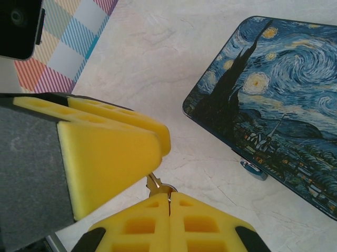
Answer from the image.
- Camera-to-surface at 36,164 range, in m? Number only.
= 0.062
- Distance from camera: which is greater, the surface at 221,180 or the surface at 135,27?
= surface at 135,27
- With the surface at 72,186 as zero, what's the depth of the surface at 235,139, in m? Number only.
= 0.116
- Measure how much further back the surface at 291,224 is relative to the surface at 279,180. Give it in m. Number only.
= 0.046
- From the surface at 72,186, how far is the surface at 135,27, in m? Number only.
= 0.535
